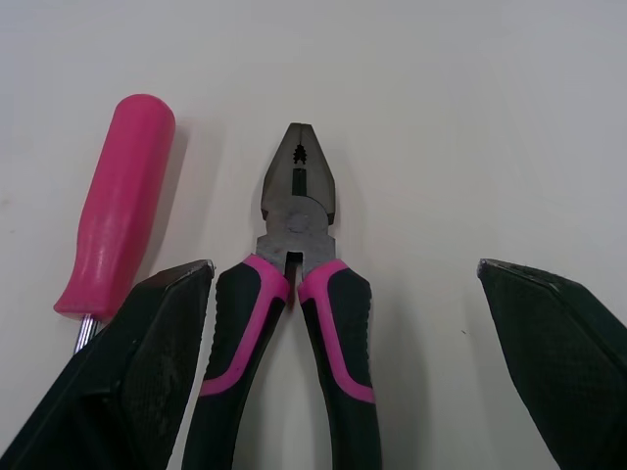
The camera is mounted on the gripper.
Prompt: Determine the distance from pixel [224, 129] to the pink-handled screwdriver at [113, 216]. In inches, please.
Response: About 2.6 inches.

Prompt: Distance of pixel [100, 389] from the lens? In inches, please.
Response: About 2.2 inches.

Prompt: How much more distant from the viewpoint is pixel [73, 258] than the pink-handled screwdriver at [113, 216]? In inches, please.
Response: About 0.9 inches.

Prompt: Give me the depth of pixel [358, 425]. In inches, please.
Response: About 3.8 inches.

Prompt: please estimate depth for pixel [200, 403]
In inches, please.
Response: About 3.8 inches.

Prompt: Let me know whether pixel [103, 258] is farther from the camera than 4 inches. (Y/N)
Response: Y.

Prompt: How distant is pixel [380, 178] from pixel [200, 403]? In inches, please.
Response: About 4.3 inches.

